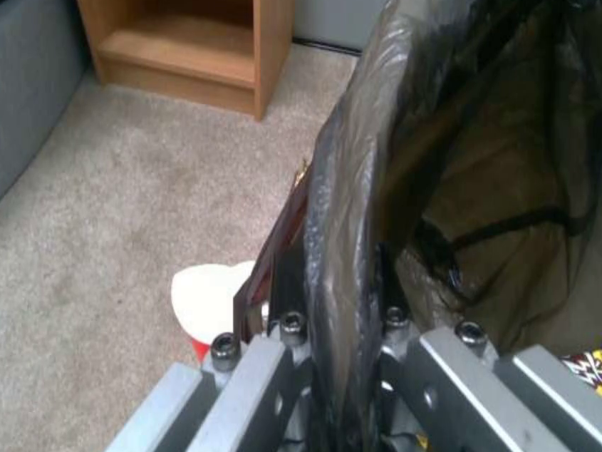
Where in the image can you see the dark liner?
[352, 203]

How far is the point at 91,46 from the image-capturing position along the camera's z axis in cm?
79.2

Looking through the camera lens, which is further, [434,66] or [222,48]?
[222,48]

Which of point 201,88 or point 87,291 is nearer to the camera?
point 87,291

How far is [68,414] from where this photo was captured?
0.44 m

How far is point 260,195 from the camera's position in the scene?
2.233 feet

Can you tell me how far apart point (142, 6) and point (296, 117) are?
47.6 centimetres

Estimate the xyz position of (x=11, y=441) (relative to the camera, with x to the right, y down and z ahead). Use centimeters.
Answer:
(-34.8, 19.5, 42.1)

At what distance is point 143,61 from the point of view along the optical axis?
0.80 m

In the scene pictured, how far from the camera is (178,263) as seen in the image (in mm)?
584

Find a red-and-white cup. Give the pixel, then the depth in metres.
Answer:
(211, 306), 0.414 metres

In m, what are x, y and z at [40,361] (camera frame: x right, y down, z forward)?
(-0.353, 0.138, 0.475)

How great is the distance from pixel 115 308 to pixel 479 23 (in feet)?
1.79

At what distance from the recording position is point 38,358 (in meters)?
0.48

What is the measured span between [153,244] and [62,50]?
1.348 feet

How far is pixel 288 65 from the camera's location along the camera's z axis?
952 mm

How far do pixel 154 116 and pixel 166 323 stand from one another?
0.42m

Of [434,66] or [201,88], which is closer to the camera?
[434,66]

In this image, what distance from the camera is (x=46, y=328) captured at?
1.640 feet
